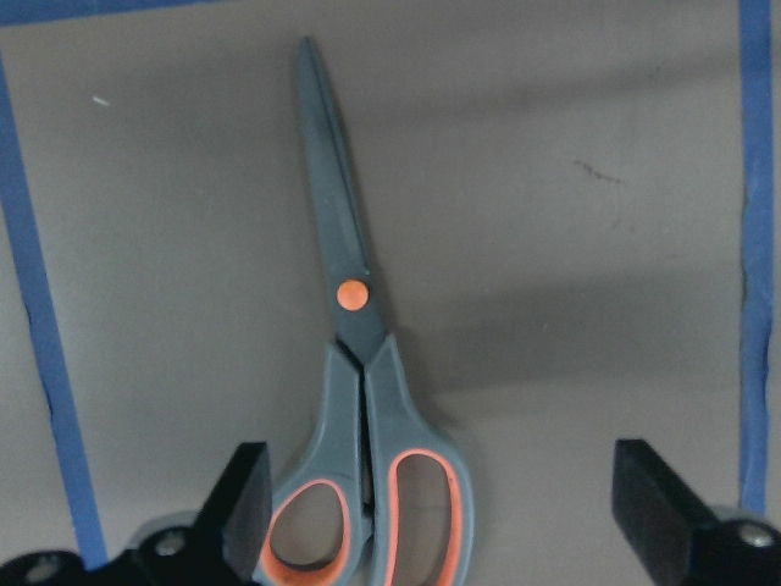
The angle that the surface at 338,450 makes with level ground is 2°.
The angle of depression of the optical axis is 82°.
